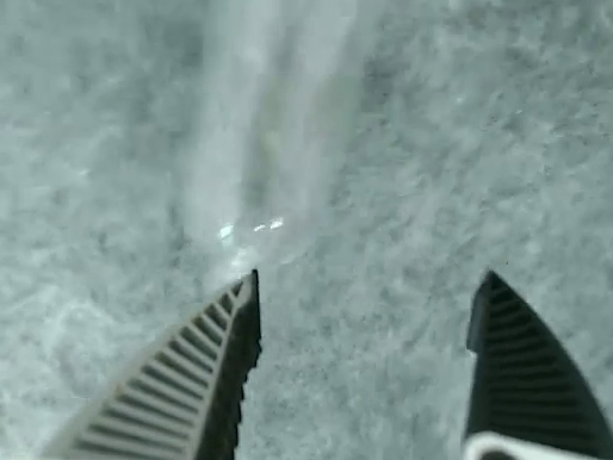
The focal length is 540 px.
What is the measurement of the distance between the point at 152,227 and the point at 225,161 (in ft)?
0.109

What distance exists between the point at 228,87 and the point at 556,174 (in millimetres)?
107

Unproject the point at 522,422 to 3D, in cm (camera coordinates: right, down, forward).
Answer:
(3.3, 2.9, 8.3)

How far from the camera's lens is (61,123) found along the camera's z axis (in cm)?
17.1

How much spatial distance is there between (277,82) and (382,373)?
102mm

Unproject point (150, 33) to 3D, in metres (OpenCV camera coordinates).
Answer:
(-0.047, -0.059, 0.163)

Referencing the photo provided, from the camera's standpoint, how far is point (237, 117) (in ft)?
0.559

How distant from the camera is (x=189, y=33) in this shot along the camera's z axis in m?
0.163

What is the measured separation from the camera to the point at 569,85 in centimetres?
16.5

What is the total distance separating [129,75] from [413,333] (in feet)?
0.402

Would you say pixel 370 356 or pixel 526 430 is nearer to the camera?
pixel 526 430

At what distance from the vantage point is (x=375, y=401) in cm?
18.7

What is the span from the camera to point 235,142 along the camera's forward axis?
6.80 inches

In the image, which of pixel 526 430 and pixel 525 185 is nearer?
pixel 526 430

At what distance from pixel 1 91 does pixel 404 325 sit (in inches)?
5.86

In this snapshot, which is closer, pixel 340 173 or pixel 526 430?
pixel 526 430

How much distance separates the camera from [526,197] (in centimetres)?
17.3

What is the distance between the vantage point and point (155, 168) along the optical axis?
174 millimetres

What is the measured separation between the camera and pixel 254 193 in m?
0.177

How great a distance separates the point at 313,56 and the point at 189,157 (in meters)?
0.051

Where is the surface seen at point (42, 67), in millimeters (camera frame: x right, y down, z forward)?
(-81, -50, 167)
